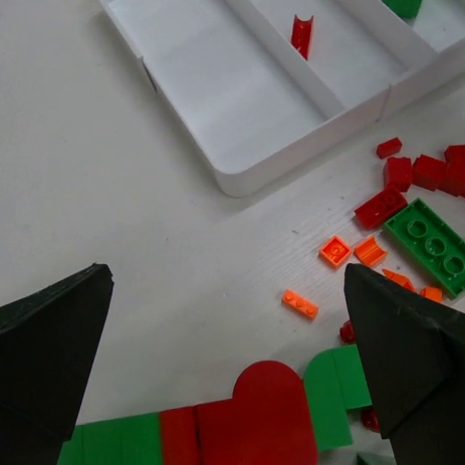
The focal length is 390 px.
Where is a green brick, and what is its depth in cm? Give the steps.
Position in the image: (416, 228)
Endpoints: (421, 263), (453, 231)
Span in pixels = sqrt((453 - 421)**2 + (263 - 231)**2) = 45 px
Physical span ~ 3.0 cm
Distance from the camera = focal length * physical span / span in pixels = 390 * 3.0 / 45 = 26.0 cm
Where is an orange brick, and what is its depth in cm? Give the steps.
Position in the image: (291, 299)
Endpoints: (283, 294), (316, 314)
Span in pixels = sqrt((316 - 283)**2 + (314 - 294)**2) = 39 px
Physical span ~ 2.5 cm
Distance from the camera = focal length * physical span / span in pixels = 390 * 2.5 / 39 = 25.0 cm
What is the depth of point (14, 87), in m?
0.365
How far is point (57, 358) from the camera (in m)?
0.110
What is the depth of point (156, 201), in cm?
30.2
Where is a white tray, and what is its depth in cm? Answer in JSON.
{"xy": [260, 108], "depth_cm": 31.8}
